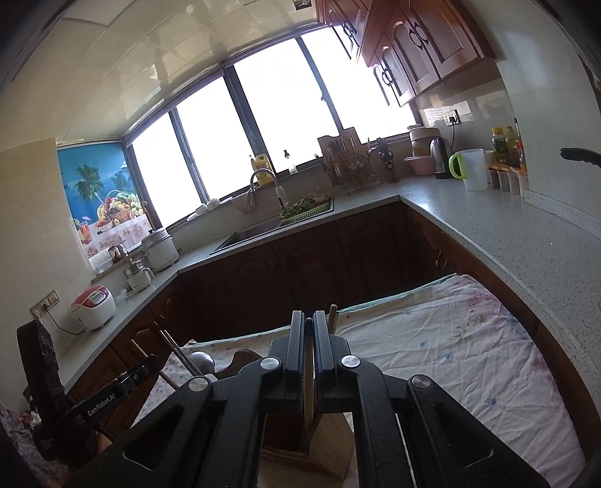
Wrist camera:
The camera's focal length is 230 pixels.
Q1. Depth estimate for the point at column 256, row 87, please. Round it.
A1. The estimated depth of the point at column 256, row 87 from the camera is 152 cm.

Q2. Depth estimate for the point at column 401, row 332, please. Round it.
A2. The estimated depth of the point at column 401, row 332 from the camera is 37 cm.

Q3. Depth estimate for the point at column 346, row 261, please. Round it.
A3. The estimated depth of the point at column 346, row 261 from the camera is 122 cm.

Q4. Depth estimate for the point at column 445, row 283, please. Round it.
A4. The estimated depth of the point at column 445, row 283 from the camera is 42 cm.

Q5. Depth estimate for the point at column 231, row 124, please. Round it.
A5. The estimated depth of the point at column 231, row 124 from the camera is 167 cm.

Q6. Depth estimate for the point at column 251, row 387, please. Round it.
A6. The estimated depth of the point at column 251, row 387 from the camera is 7 cm.

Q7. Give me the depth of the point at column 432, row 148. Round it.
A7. In camera coordinates, the point at column 432, row 148 has a depth of 101 cm.

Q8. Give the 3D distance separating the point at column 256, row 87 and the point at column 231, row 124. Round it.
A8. The straight-line distance between the point at column 256, row 87 and the point at column 231, row 124 is 39 cm.

